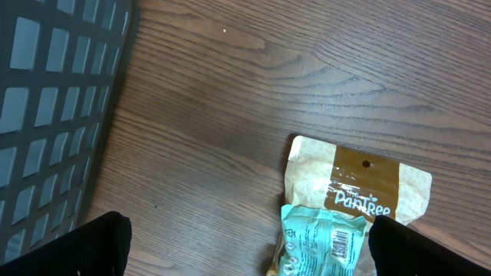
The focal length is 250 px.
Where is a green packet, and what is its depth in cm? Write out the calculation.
Pixel: (323, 236)
Edge pixels: (284, 240), (362, 244)
Apparent span = √((362 − 284)² + (244 − 240)²) = 78 px
Actual span ≈ 7.3 cm
Distance from the camera = focal length × actual span ÷ apparent span = 250 × 7.3 ÷ 78 = 23.4 cm
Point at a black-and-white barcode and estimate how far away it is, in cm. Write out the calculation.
Pixel: (340, 236)
Edge pixels: (339, 257), (341, 231)
Apparent span = √((341 − 339)² + (257 − 231)²) = 26 px
Actual span ≈ 2.4 cm
Distance from the camera = focal length × actual span ÷ apparent span = 250 × 2.4 ÷ 26 = 23.1 cm
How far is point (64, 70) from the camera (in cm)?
16.7
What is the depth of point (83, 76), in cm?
19.3
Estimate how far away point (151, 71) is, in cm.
26.9
